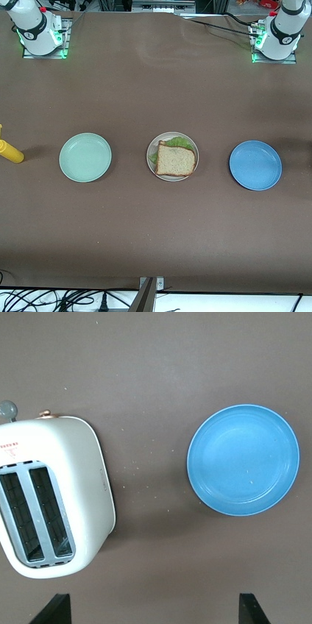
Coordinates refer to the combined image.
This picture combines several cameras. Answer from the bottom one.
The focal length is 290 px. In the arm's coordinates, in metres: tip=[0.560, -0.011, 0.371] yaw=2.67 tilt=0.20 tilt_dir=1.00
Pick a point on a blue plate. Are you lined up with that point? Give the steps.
Blue plate: at (243, 460)
Where the gripper would land: (172, 467)
Offset right in the picture ≈ 0.130 m
Offset up in the picture ≈ 0.013 m
Picture right, in the arm's axes = (cos(yaw), sin(yaw)) = (cos(2.67), sin(2.67)) = (-0.891, 0.454)
Picture up, in the arm's axes = (-sin(yaw), cos(yaw)) = (-0.454, -0.891)
Move = offset right * picture right + offset up * picture up = 0.130 * (-0.891, 0.454) + 0.013 * (-0.454, -0.891) = (-0.122, 0.047) m
Target = tip + move = (0.560, -0.011) + (-0.122, 0.047) = (0.438, 0.036) m
Length of the move = sqrt((-0.122)^2 + 0.047^2) = 0.131 m
Lined up (within 0.02 m)? 0.131 >= 0.02, so no
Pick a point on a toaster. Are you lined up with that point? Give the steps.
Toaster: at (45, 505)
Where the gripper would land: (172, 467)
Offset right in the picture ≈ -0.176 m
Offset up in the picture ≈ -0.021 m
Picture right, in the arm's axes = (cos(yaw), sin(yaw)) = (cos(2.67), sin(2.67)) = (-0.891, 0.454)
Picture up, in the arm's axes = (-sin(yaw), cos(yaw)) = (-0.454, -0.891)
Move = offset right * picture right + offset up * picture up = -0.176 * (-0.891, 0.454) + (-0.021) * (-0.454, -0.891) = (0.166, -0.061) m
Target = tip + move = (0.560, -0.011) + (0.166, -0.061) = (0.726, -0.072) m
Length of the move = sqrt(0.166^2 + (-0.061)^2) = 0.177 m
Lined up (within 0.02 m)? 0.177 >= 0.02, so no
